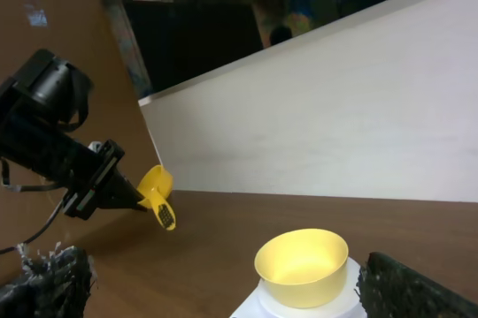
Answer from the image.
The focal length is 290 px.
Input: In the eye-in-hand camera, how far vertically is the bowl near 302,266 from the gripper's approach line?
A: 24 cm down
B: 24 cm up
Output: A
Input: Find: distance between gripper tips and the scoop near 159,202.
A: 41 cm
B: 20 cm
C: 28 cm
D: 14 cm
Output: C
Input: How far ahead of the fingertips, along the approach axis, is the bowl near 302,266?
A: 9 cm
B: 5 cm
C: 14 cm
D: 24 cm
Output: D
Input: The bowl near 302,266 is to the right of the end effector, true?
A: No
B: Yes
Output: B
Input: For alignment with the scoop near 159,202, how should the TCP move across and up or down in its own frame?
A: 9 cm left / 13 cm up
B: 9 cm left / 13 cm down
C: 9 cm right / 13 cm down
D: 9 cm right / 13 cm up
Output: B
